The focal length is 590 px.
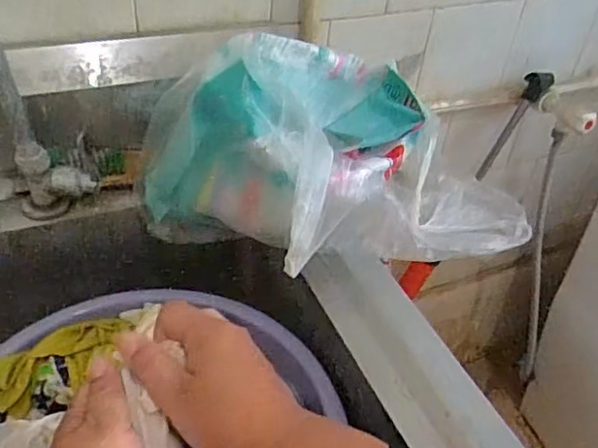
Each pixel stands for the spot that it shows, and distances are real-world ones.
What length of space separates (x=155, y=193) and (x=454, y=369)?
0.314 m

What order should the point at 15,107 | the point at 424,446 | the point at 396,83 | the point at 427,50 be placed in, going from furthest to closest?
the point at 427,50, the point at 396,83, the point at 15,107, the point at 424,446

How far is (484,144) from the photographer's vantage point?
89.6 cm

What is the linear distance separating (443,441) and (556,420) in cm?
81.9

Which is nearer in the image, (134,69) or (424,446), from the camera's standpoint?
(424,446)

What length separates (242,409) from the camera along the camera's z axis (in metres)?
0.336

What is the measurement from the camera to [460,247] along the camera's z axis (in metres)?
0.552

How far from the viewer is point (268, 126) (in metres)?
0.448

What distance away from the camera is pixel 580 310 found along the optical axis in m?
0.992

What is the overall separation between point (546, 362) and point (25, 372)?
36.60 inches

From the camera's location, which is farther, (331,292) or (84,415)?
(331,292)

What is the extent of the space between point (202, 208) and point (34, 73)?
7.92 inches

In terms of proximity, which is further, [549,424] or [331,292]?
[549,424]

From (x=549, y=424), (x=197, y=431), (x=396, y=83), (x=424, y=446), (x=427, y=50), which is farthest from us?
(x=549, y=424)

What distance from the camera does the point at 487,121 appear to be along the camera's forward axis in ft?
2.905

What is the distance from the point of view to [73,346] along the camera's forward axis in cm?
52.5

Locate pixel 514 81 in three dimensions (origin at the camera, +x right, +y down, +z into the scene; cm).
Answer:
(31.5, -20.8, 86.5)

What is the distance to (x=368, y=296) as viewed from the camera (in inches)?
20.41

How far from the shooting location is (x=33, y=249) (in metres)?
0.580

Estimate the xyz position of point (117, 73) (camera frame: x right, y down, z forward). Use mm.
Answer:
(-181, -151, 591)

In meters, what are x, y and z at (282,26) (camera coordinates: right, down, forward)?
(-0.018, -0.223, 0.670)

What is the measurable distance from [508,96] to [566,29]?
0.407 feet

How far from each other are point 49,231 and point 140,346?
274 millimetres
